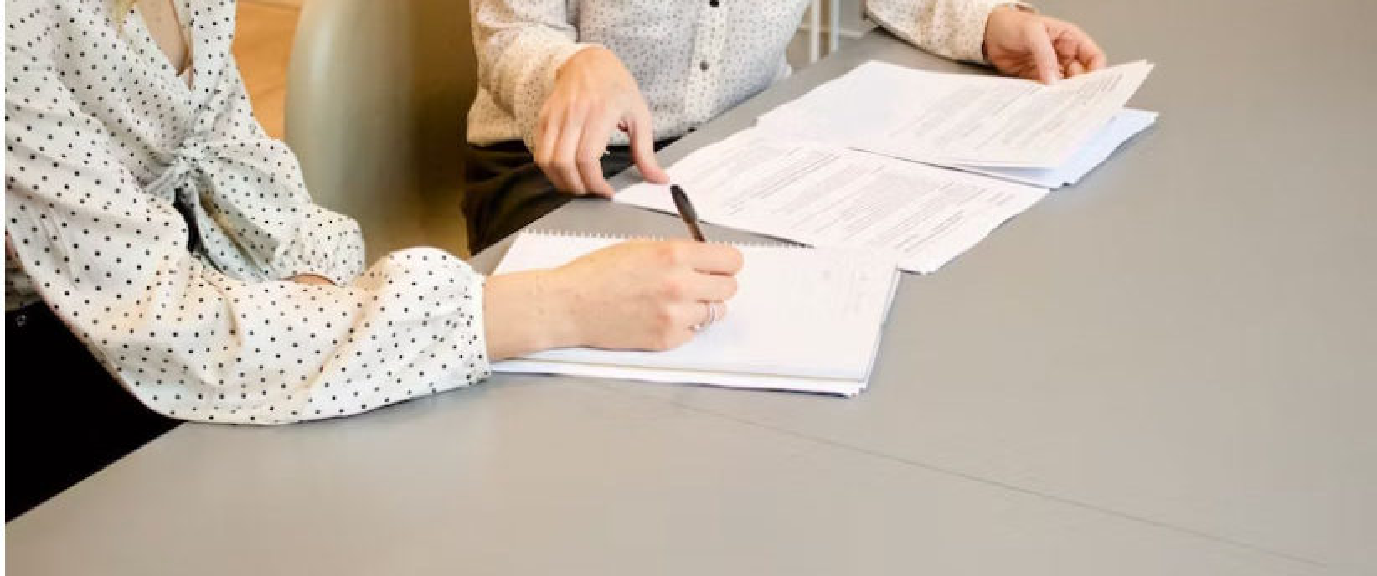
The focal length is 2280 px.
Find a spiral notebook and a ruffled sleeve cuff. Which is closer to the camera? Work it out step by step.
Spiral notebook: pixel (758, 327), depth ≈ 122.7 cm
Ruffled sleeve cuff: pixel (324, 248), depth ≈ 144.8 cm
Comparison: 122.7 < 144.8
Closer to the camera: spiral notebook
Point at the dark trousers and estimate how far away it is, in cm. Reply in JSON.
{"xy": [515, 188], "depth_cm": 158.3}
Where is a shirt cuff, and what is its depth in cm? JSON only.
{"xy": [548, 86], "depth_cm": 149.4}
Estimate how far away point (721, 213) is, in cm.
137.6
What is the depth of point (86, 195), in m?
1.196
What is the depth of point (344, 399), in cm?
117.1
